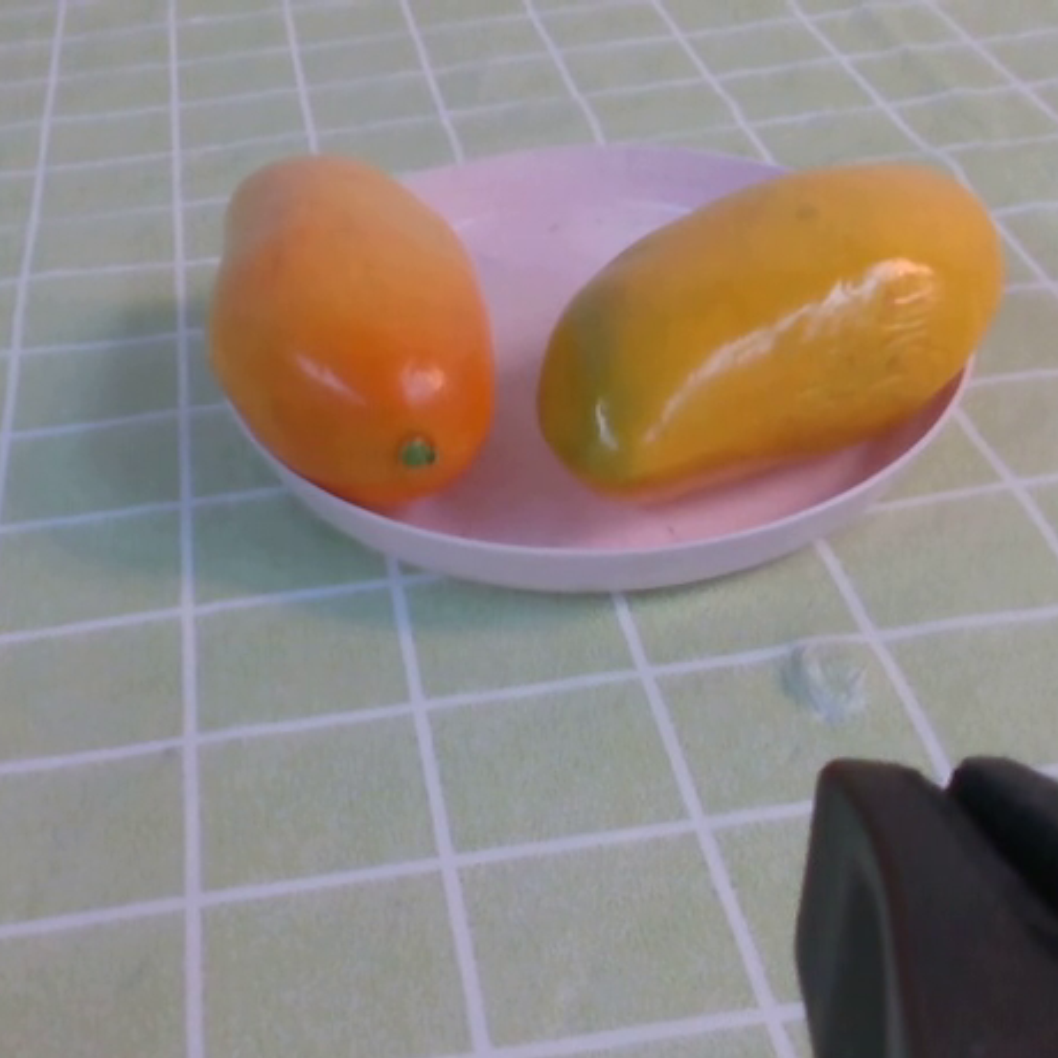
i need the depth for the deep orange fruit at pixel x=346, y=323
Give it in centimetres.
I'd say 28.9 cm.
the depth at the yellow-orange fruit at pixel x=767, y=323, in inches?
The yellow-orange fruit at pixel x=767, y=323 sits about 11.0 in away.
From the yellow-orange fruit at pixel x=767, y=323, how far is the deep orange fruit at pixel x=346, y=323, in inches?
Around 3.4 in, point to point.
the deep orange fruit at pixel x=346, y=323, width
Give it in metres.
Around 0.063 m across.
